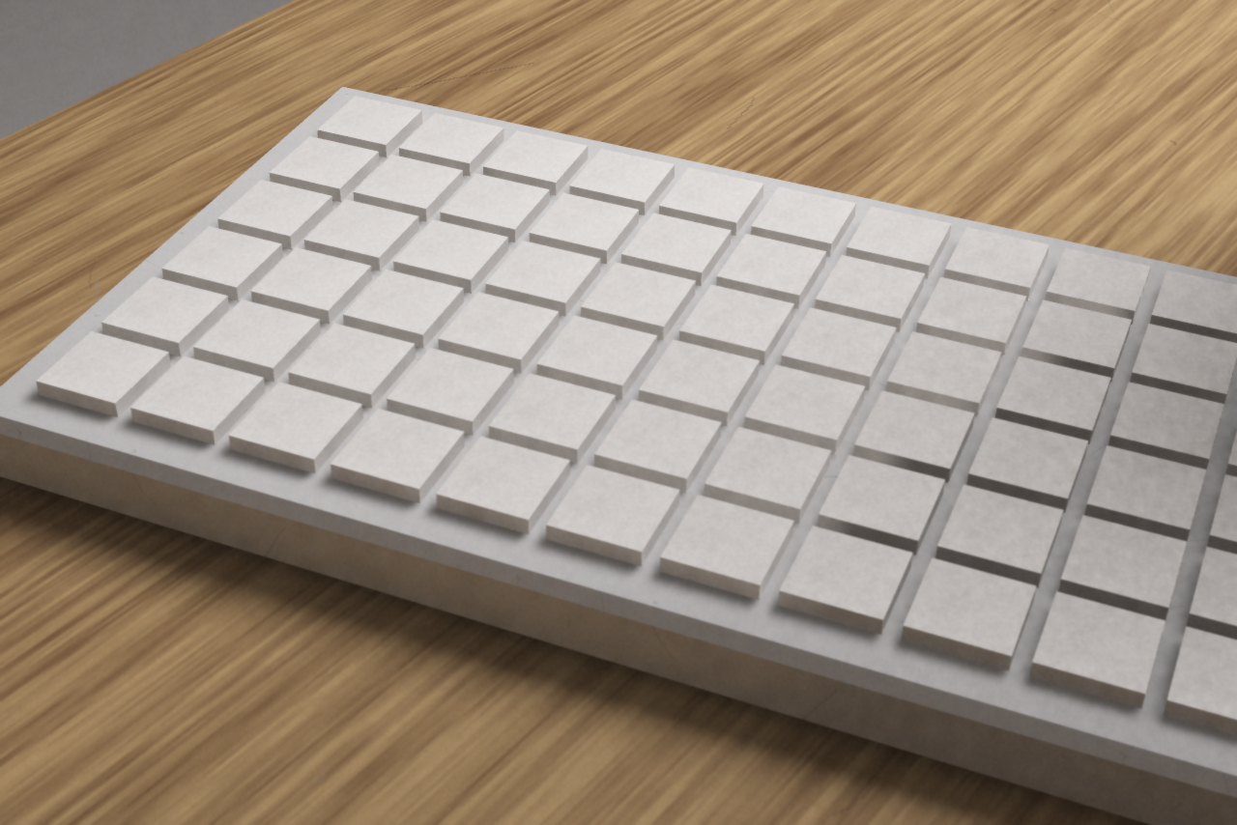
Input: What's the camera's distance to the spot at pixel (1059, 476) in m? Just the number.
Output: 0.303
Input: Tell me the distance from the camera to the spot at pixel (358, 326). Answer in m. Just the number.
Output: 0.338
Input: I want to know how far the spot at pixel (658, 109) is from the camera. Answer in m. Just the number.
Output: 0.434
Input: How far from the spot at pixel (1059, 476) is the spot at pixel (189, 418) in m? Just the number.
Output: 0.142
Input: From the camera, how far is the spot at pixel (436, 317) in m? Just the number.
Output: 0.337
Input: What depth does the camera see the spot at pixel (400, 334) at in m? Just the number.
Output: 0.335
